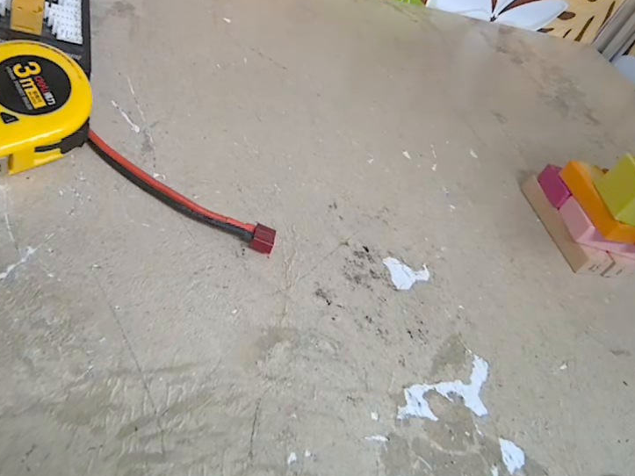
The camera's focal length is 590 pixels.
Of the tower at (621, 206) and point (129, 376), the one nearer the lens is point (129, 376).
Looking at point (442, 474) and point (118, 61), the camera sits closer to point (442, 474).
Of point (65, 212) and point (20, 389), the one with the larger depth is point (65, 212).
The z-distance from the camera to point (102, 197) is 277 mm.
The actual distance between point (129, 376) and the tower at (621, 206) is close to 312 mm.
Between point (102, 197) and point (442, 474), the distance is 192 mm.
